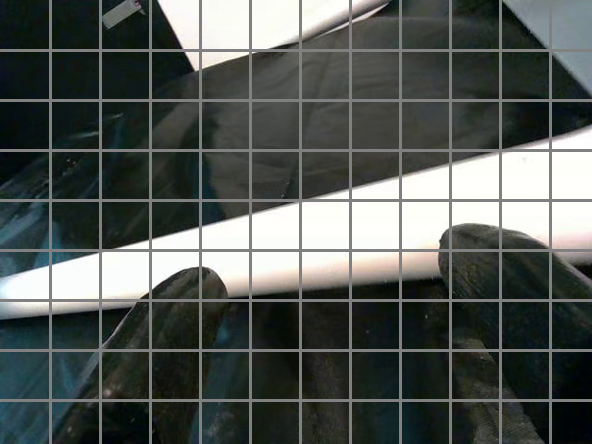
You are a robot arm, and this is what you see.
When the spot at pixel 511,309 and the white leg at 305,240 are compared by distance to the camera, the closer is the spot at pixel 511,309.
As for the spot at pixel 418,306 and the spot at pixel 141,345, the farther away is the spot at pixel 418,306.
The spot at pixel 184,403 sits 0.071 meters from the camera.
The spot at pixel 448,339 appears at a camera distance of 0.119 meters.
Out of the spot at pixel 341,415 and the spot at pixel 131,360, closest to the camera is the spot at pixel 131,360.
